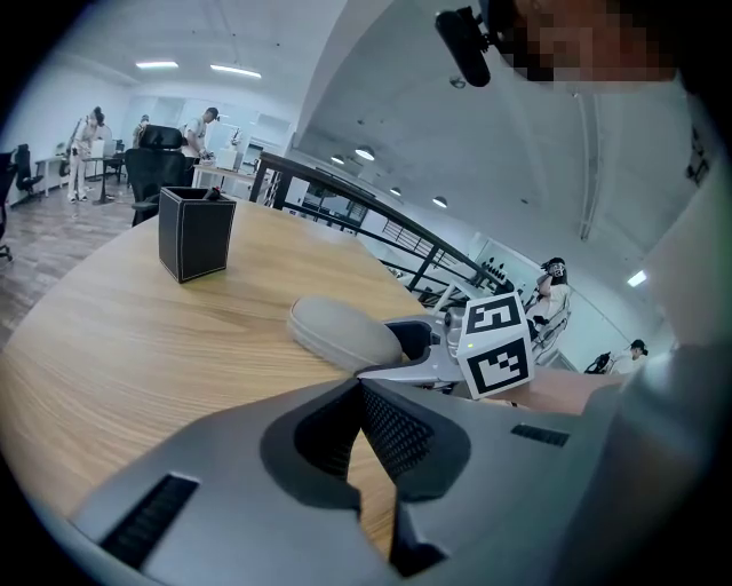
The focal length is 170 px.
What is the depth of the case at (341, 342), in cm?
21.9
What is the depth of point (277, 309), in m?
0.246
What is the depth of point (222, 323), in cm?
17.8
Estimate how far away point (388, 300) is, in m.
0.464
